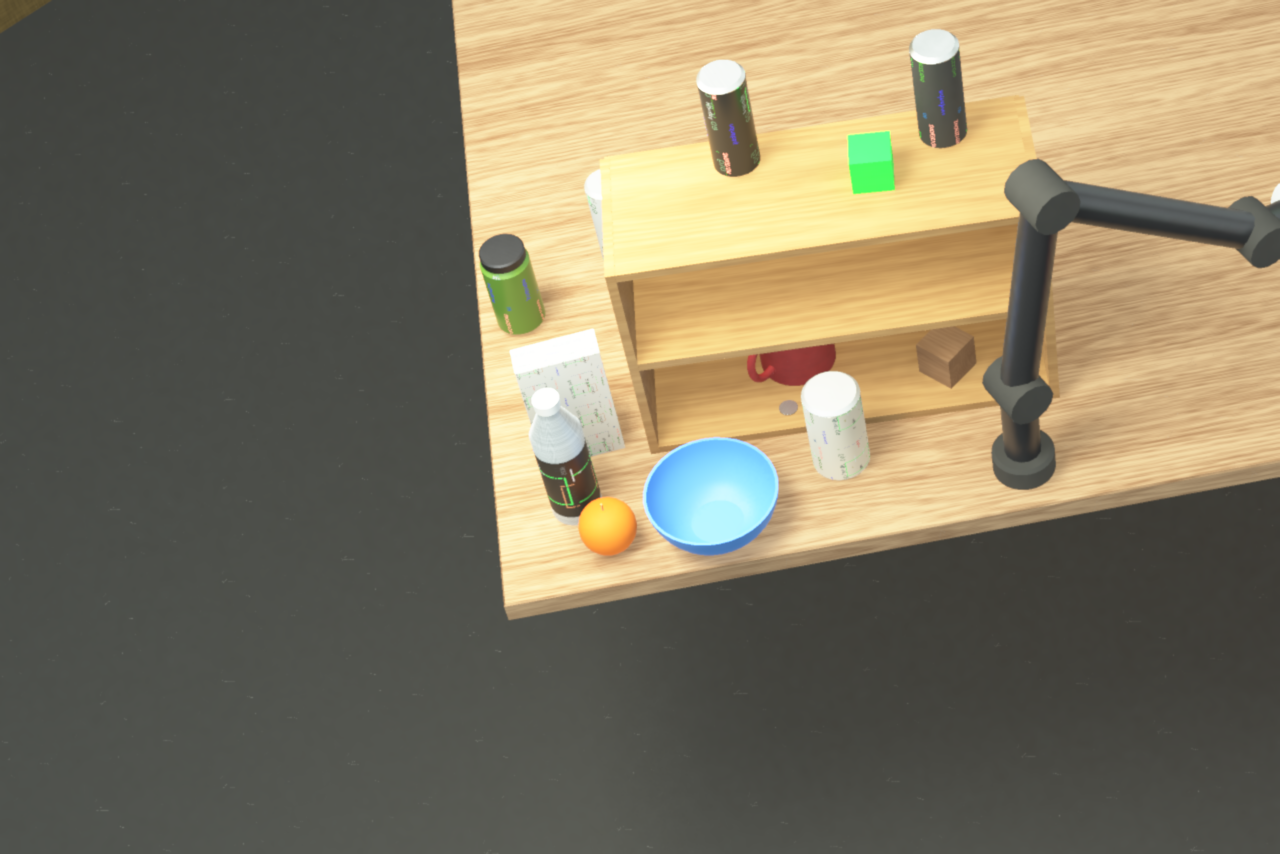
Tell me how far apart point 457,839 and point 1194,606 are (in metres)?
1.113

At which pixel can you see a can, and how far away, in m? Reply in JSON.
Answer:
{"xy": [938, 88], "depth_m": 2.745}

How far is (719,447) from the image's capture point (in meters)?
2.936

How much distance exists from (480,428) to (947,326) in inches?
56.75

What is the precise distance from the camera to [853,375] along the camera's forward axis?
9.915ft

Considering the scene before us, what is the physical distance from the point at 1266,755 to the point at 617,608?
978mm

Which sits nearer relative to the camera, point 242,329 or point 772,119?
point 772,119

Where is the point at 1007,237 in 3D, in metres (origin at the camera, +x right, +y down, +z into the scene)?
(0.417, -0.215, 2.920)

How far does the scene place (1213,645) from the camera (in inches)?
144.58

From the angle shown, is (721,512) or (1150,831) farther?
(1150,831)

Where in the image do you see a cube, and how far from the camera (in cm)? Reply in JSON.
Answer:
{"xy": [871, 162], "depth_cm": 275.9}

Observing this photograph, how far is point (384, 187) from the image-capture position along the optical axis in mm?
4570

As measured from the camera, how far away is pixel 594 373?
2918 millimetres

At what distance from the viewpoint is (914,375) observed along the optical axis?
300.6cm

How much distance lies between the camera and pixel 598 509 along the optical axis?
2.893 metres

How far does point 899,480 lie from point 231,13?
2453mm

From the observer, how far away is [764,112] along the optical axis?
3348mm

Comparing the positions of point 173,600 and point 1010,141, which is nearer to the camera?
point 1010,141

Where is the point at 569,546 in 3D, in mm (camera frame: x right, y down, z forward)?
(-81, 137, 2944)
